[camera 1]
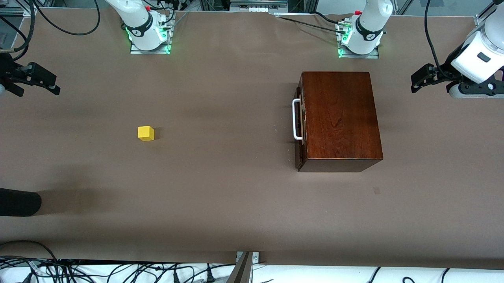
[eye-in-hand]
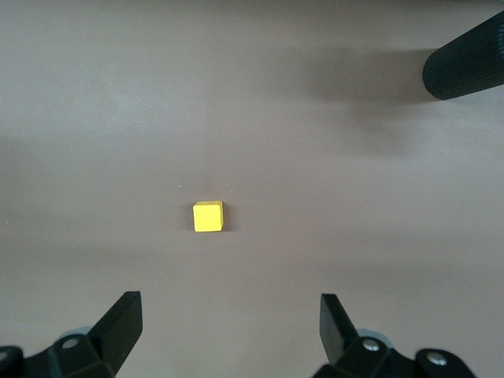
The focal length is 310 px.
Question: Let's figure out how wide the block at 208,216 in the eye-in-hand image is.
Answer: I'd estimate 5.4 centimetres.

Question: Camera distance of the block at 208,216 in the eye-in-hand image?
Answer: It's roughly 55.6 centimetres from the lens.

